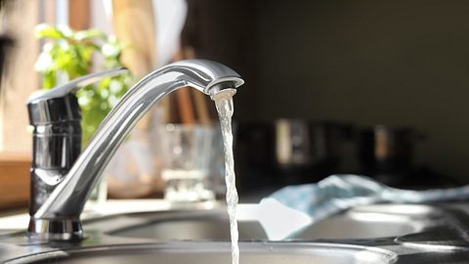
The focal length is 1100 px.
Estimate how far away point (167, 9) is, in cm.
168.9
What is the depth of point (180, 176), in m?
1.466
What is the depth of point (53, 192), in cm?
100.4
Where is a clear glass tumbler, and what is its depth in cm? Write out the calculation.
Location: (186, 162)
Edges: (185, 124), (187, 200)
Apparent size = √((187 − 185)² + (200 − 124)²) = 76 px
Physical size ≈ 10.2 cm
Depth = focal length × physical size / apparent size = 1100 × 10.2 / 76 = 147.6 cm
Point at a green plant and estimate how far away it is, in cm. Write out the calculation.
Location: (79, 63)
Edges: (46, 24), (110, 109)
Apparent size = √((110 − 46)² + (109 − 24)²) = 106 px
Physical size ≈ 12.2 cm
Depth = focal length × physical size / apparent size = 1100 × 12.2 / 106 = 126.6 cm
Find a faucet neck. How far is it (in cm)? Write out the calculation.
Location: (124, 124)
Edges: (30, 228), (214, 62)
Apparent size = √((214 − 30)² + (228 − 62)²) = 248 px
Physical size ≈ 21.8 cm
Depth = focal length × physical size / apparent size = 1100 × 21.8 / 248 = 96.7 cm
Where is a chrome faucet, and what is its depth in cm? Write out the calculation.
Location: (88, 167)
Edges: (29, 206), (203, 60)
Apparent size = √((203 − 29)² + (206 − 60)²) = 227 px
Physical size ≈ 20.7 cm
Depth = focal length × physical size / apparent size = 1100 × 20.7 / 227 = 100.3 cm
